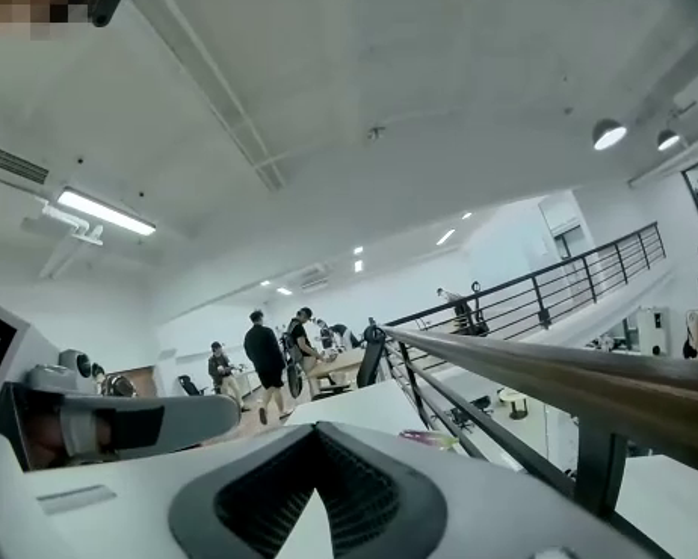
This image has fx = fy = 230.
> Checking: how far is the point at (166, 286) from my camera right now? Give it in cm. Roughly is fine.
approximately 323 cm
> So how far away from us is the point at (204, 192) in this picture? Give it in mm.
approximately 2690 mm
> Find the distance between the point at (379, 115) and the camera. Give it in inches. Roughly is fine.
approximately 108 in
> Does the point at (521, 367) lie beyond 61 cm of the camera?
no
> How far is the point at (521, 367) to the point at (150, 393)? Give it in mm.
approximately 4654 mm
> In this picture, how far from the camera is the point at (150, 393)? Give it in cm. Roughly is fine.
approximately 268 cm
